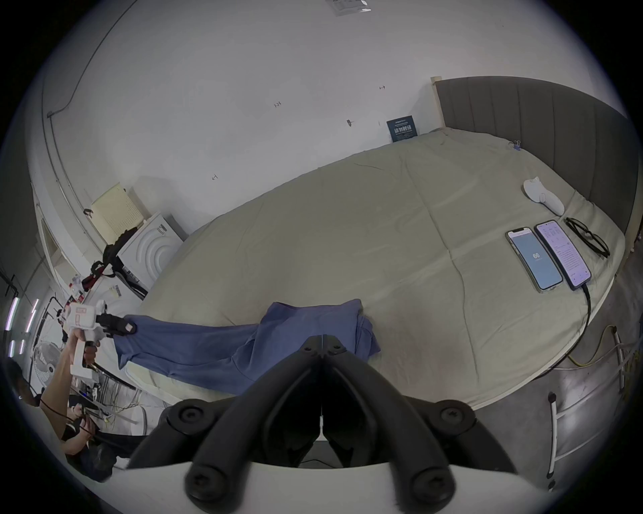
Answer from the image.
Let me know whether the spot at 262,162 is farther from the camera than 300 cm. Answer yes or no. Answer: no
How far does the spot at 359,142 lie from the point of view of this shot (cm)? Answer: 101.5 cm, roughly.
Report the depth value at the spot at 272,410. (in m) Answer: I'd estimate 0.049 m.
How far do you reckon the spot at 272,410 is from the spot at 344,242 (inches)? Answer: About 15.7 in apart.
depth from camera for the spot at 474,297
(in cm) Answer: 22.1 cm or so.
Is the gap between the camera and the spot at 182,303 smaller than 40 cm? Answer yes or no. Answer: no
